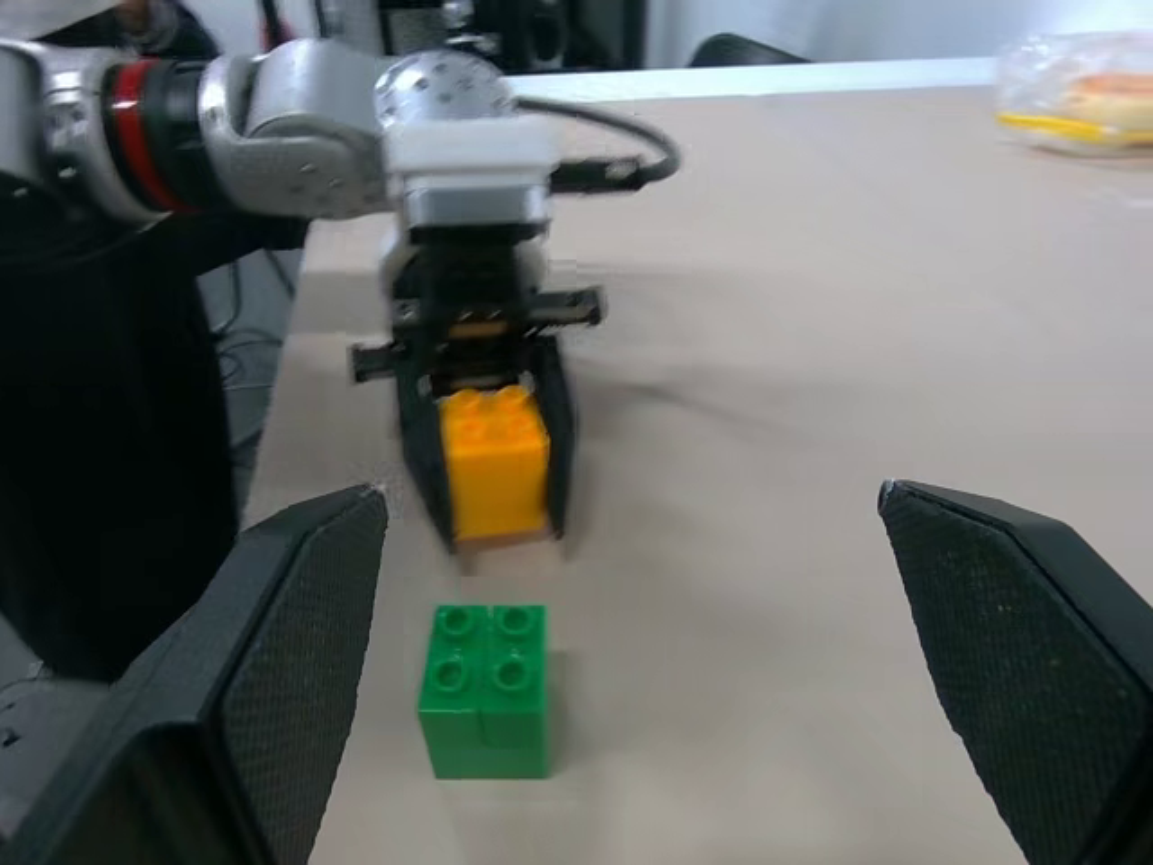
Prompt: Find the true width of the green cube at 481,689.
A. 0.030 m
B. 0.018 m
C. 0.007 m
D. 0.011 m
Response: A

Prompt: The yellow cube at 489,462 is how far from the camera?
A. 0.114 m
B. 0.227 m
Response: B

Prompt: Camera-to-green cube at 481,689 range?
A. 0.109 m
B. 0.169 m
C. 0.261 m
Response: B

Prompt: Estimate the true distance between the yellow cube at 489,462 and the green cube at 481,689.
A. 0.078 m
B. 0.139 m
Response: A

